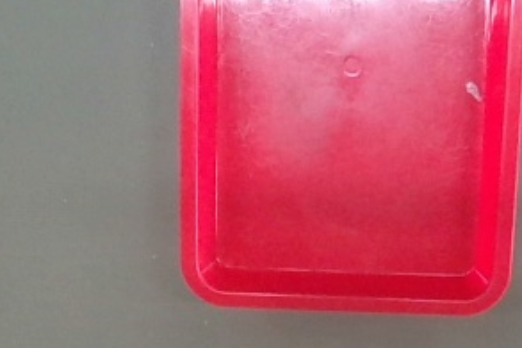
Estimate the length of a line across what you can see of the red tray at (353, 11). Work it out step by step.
Actual size: about 26.1 cm
Opposite edges: (182, 92), (520, 100)
Apparent size = sqrt((520 - 182)^2 + (100 - 92)^2) = 338 px
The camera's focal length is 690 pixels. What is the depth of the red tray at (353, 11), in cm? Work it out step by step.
Depth = focal length * actual size / apparent size = 690 * 26.1 / 338 = 53.3 cm
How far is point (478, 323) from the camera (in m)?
0.583
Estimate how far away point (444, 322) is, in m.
0.583
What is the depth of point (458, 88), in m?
0.556
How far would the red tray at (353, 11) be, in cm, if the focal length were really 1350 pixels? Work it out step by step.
Depth = focal length * actual size / apparent size = 1350 * 26.1 / 338 = 104.2 cm
